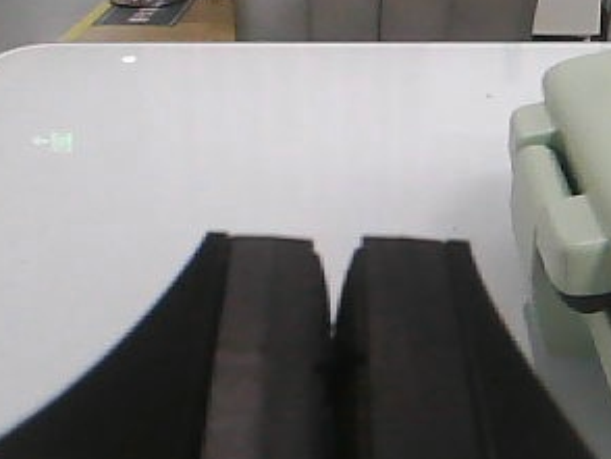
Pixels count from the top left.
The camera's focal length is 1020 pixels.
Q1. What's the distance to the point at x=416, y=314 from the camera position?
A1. 0.099 meters

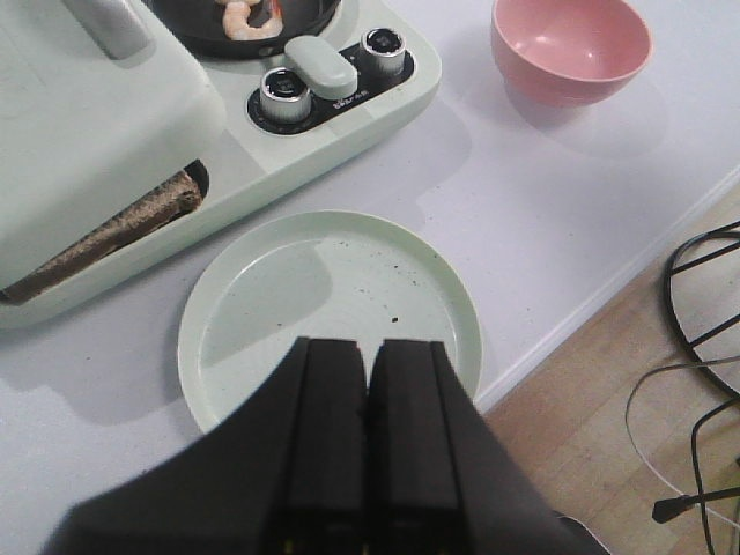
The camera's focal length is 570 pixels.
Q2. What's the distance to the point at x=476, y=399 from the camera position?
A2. 0.357 meters

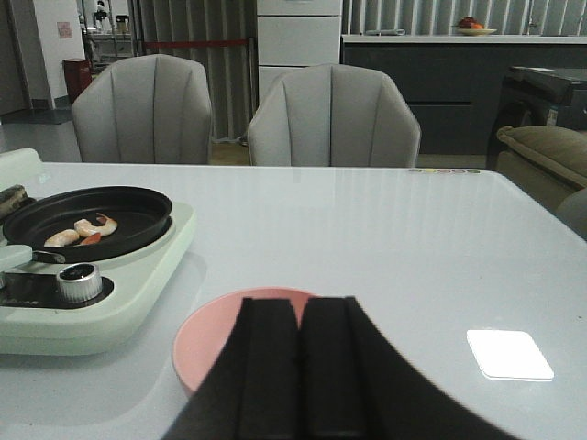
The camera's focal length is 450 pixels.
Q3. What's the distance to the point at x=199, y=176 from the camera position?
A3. 0.875 meters

